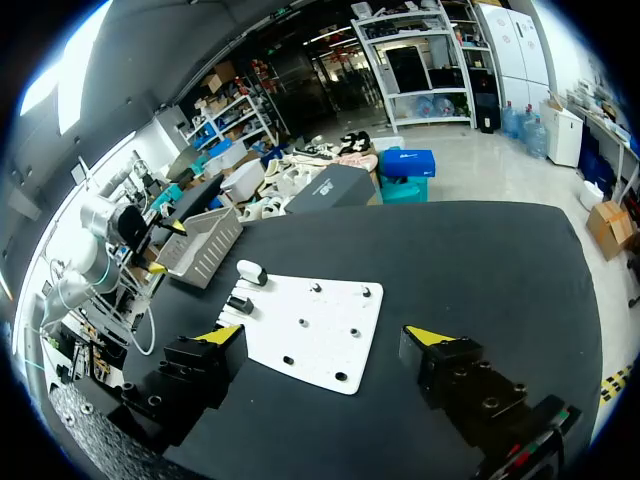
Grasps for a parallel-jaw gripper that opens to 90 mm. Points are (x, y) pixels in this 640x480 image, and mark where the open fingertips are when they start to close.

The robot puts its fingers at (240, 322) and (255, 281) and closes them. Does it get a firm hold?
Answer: No

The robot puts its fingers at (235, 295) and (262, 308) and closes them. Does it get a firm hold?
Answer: Yes

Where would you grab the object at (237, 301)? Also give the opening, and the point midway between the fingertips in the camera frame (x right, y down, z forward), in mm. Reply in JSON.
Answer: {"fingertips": [[237, 323], [249, 293]], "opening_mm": 64, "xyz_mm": [-146, 104, 354]}

